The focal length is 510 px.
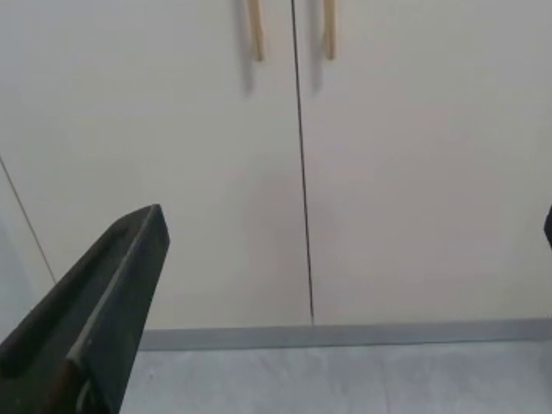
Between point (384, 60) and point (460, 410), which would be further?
point (460, 410)

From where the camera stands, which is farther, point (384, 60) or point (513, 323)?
point (513, 323)

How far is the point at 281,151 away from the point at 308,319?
0.328m

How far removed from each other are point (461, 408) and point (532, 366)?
16.7cm

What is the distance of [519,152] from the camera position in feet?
2.236

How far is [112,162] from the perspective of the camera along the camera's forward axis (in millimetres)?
717

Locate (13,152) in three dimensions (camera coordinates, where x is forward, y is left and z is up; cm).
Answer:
(71.0, 34.4, 7.0)

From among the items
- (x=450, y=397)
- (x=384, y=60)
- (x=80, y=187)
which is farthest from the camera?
(x=450, y=397)

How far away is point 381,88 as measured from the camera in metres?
0.644

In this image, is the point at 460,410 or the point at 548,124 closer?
the point at 548,124

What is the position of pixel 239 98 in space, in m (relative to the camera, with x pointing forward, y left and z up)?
(0.660, 0.045, 0.136)

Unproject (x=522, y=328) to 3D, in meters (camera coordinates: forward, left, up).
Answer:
(0.919, -0.468, -0.230)

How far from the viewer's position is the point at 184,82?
2.136 feet

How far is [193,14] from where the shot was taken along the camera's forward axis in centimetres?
60.7

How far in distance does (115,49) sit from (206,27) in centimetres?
11.2

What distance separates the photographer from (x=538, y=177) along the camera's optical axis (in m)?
0.702

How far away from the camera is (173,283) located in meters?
0.836

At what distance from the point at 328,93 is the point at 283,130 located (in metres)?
0.078

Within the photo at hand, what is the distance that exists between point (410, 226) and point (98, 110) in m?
0.459

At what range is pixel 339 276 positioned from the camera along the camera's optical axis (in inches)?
32.45

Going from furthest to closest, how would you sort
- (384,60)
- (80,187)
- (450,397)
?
(450,397) > (80,187) > (384,60)

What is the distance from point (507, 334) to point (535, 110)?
47.8 cm

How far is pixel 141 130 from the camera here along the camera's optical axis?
2.260 ft
